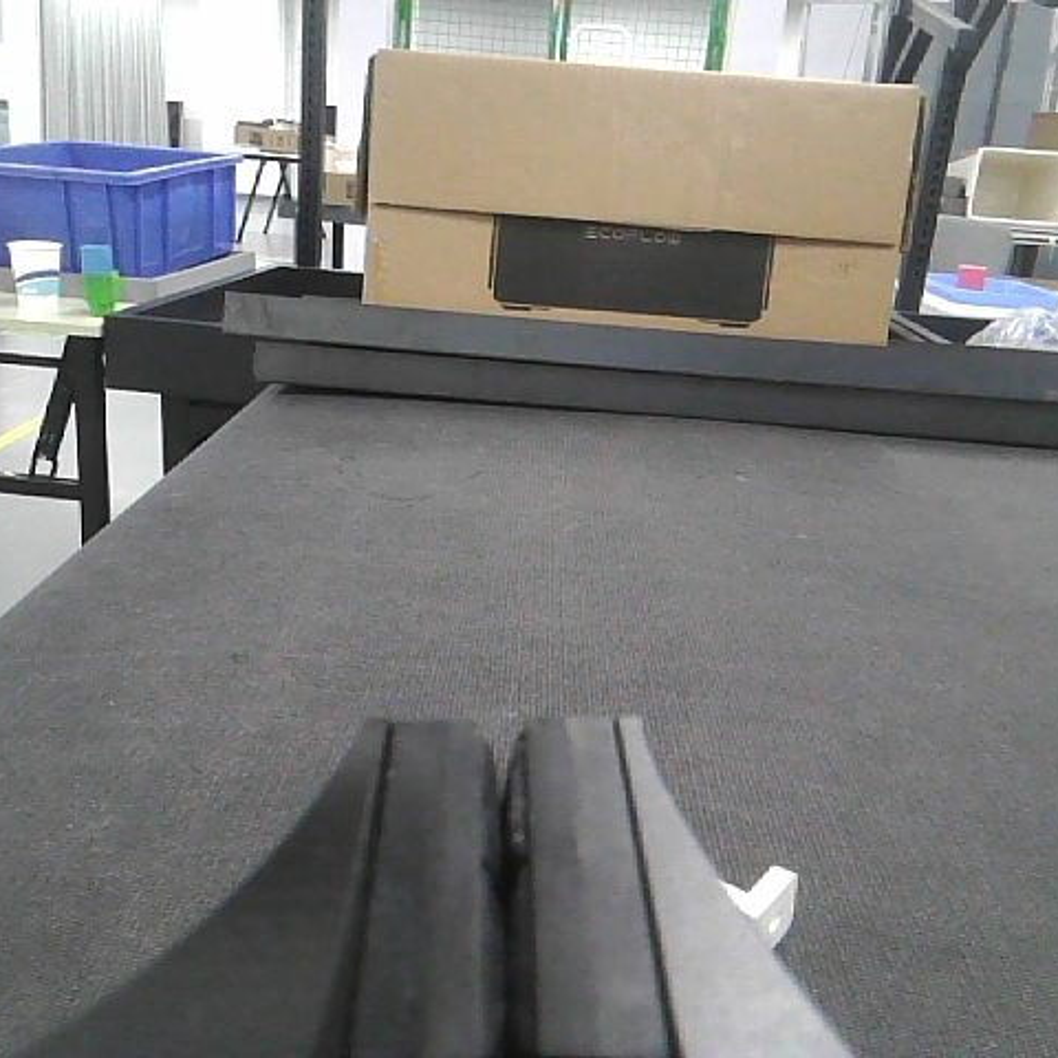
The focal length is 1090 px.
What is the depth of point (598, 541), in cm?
66.3
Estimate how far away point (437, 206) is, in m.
0.946
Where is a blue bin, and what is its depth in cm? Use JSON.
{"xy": [162, 203], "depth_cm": 159.6}
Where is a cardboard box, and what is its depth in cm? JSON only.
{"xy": [724, 203], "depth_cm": 94.0}
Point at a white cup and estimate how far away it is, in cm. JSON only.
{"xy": [34, 258], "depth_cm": 149.0}
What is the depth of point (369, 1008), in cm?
7.1
